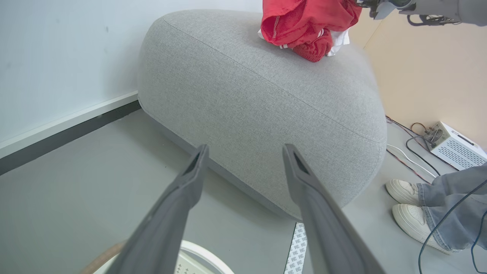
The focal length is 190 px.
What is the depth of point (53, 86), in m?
0.338
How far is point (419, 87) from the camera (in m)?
1.124
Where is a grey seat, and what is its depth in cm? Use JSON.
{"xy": [247, 95], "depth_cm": 31.7}
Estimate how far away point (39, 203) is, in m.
0.317
